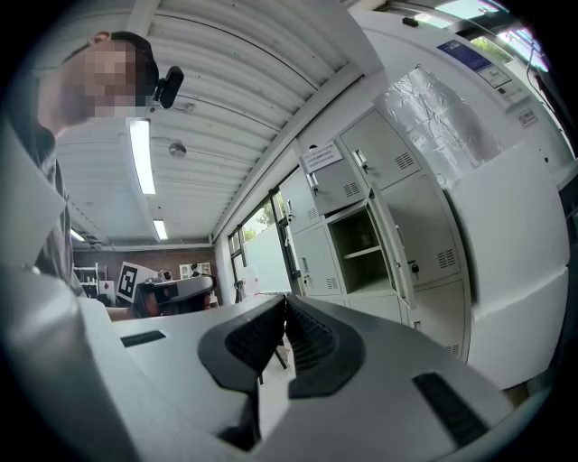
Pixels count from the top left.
Next, the distance between the point at column 313, row 264 and the point at column 262, row 244.
A: 318 centimetres
B: 488 centimetres
C: 207 centimetres
C
Report the depth value at the point at column 262, row 244.
A: 652 centimetres
B: 995 centimetres
C: 427 centimetres
D: 280 centimetres
D
the point at column 377, row 206 further from lens than the point at column 226, row 181
A: No
B: Yes
A
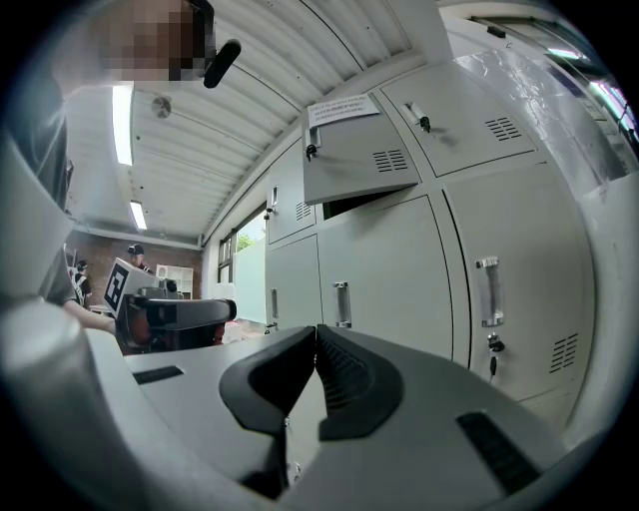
Next, the distance between the point at column 332, row 126 and the point at column 302, row 282.
A: 48 centimetres
B: 22 centimetres
C: 105 centimetres
A
Report the depth value at the point at column 302, row 282.
A: 5 centimetres
B: 10 centimetres
C: 21 centimetres
D: 45 centimetres
D
the point at column 357, row 354 further from lens than the point at column 436, row 141
A: No
B: Yes
A
